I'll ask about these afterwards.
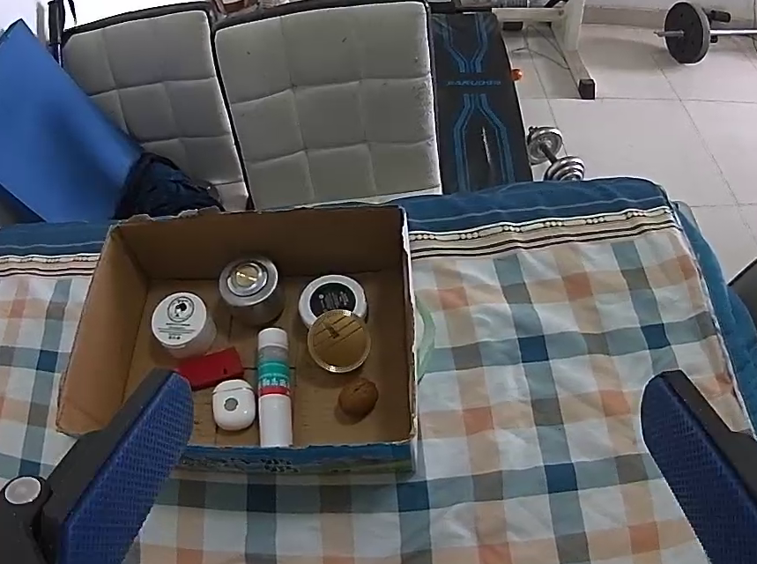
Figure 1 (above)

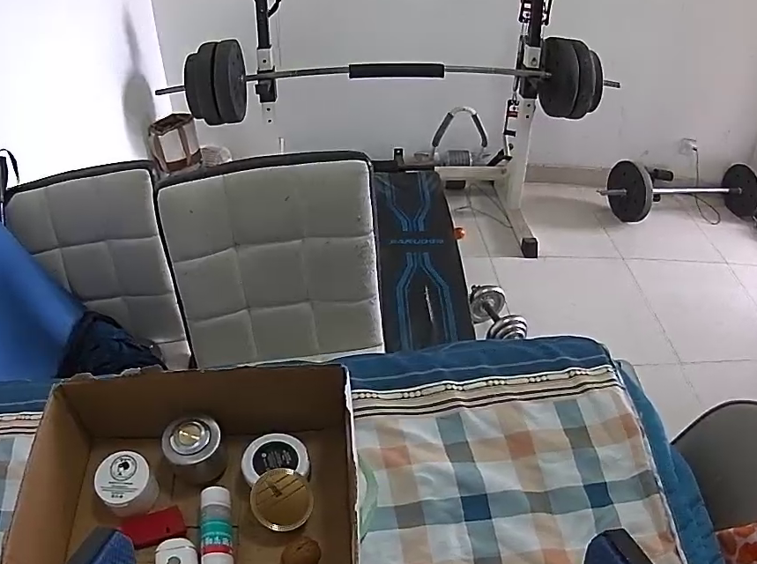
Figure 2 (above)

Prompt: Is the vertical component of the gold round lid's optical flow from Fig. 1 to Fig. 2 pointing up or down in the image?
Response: Down.

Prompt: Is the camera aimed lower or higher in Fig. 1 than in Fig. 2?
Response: Lower.

